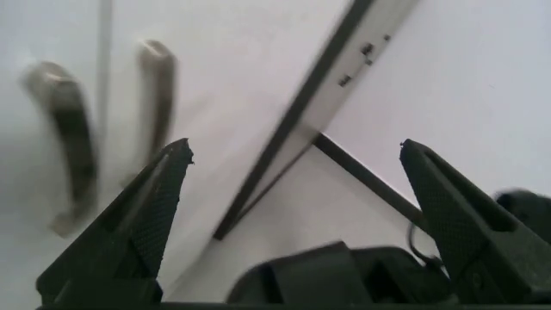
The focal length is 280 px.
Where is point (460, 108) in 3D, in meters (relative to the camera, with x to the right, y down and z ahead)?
(0.593, -0.159, 0.878)

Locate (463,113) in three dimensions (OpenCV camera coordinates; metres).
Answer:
(0.605, -0.143, 0.880)

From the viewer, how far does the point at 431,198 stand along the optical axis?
102mm

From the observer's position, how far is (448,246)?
0.301ft

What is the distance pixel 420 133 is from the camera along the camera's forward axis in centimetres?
99.6

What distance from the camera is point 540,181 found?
0.85 meters

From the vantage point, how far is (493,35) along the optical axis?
74.1cm

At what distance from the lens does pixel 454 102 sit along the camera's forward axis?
34.41 inches

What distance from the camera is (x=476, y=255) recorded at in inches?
3.07

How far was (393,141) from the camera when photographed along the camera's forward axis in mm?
1031

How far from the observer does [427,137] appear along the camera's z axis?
3.268ft
